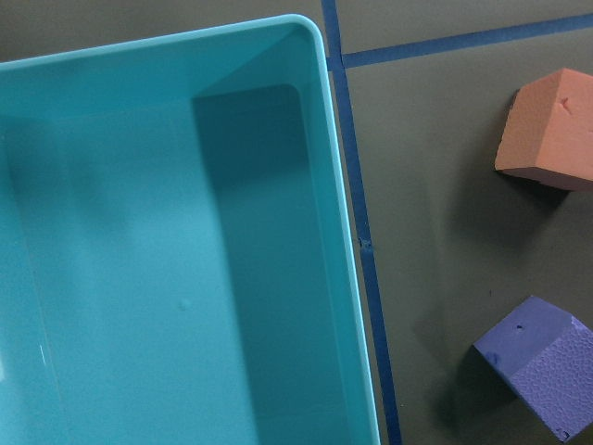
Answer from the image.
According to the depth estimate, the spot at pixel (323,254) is 32.5 centimetres from the camera.
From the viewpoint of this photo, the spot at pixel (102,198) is 32.0 centimetres away.
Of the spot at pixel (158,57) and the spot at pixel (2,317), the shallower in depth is the spot at pixel (158,57).
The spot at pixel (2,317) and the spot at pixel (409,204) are 30.5 centimetres apart.
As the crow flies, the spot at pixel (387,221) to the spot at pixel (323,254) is 5.4 centimetres.
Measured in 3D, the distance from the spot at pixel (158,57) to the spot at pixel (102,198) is 13.5 centimetres.
